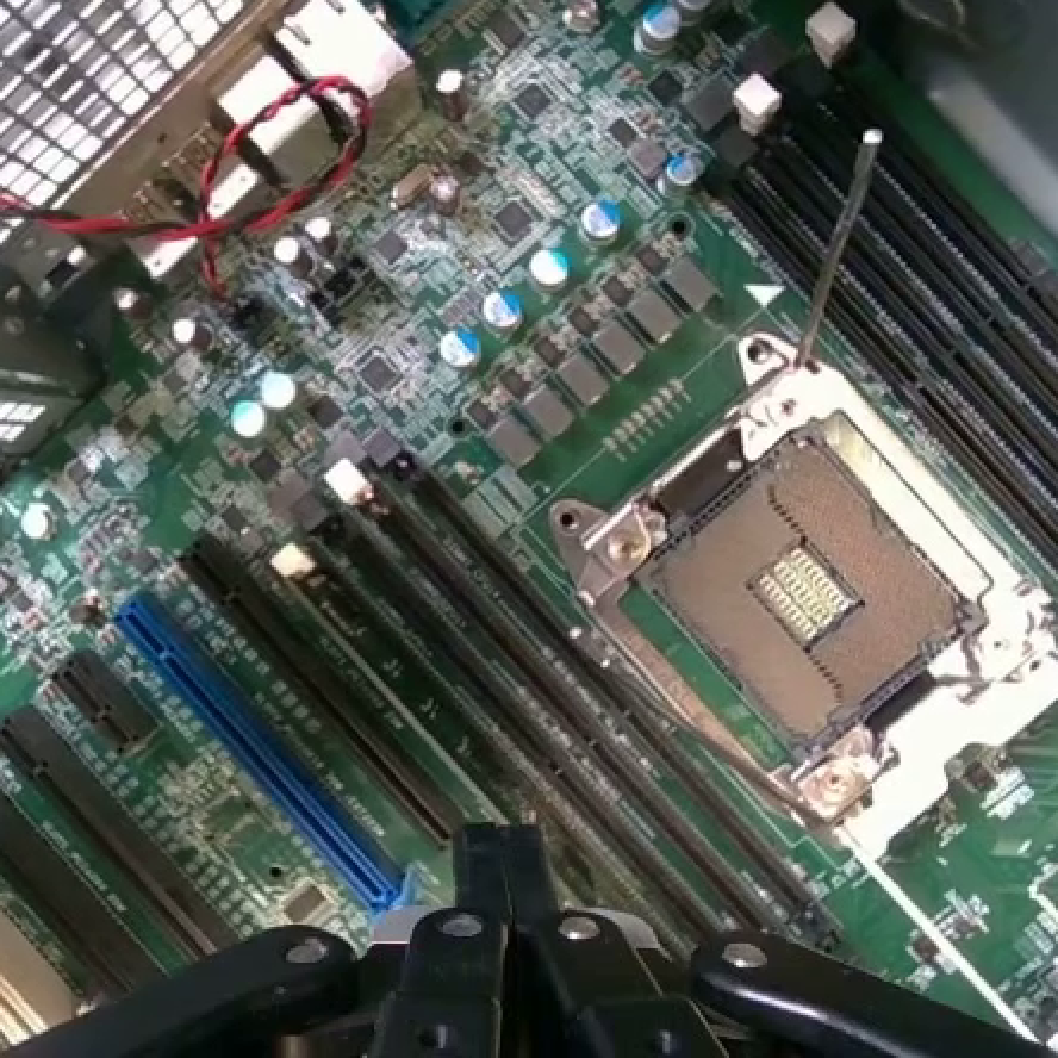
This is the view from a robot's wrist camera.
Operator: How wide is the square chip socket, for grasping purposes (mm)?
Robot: 88 mm.
